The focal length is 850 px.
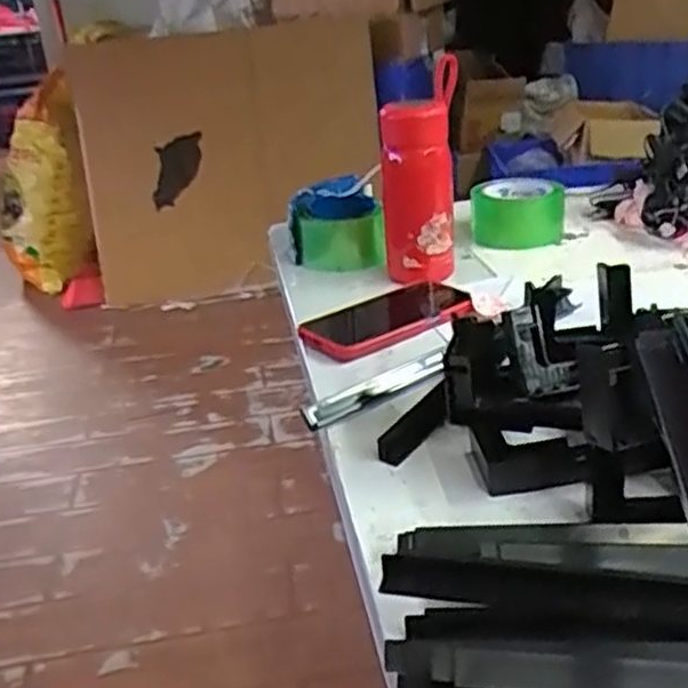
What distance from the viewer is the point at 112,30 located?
2.298m

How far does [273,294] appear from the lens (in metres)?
2.710

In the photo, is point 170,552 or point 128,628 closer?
point 128,628

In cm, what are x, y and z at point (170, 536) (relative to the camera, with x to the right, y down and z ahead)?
(-34.7, 38.6, 171.3)

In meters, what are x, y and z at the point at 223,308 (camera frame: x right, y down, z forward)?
(-0.377, -0.113, 2.667)

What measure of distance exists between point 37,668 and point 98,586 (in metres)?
0.194

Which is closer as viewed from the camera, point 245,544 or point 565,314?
point 565,314

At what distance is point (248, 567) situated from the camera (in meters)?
1.622

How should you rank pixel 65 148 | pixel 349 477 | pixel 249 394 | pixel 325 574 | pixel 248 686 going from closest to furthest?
pixel 349 477 < pixel 248 686 < pixel 325 574 < pixel 249 394 < pixel 65 148

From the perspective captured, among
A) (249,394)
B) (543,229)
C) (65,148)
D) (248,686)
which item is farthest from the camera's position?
(65,148)

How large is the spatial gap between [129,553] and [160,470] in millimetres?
284

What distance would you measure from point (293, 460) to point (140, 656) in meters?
0.600

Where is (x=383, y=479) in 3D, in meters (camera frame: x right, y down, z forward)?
(0.026, 0.090, 0.563)

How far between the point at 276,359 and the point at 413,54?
3.025 ft

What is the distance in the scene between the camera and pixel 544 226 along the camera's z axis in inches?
37.33

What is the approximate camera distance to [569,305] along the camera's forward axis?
2.459 ft

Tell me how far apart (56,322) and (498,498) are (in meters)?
2.231

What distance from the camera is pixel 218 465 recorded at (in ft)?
6.322

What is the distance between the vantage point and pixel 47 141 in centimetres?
244.8

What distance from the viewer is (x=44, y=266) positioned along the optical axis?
276.4 centimetres

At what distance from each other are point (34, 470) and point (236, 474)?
0.454 meters

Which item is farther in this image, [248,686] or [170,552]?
[170,552]

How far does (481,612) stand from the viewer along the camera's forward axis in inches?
16.33
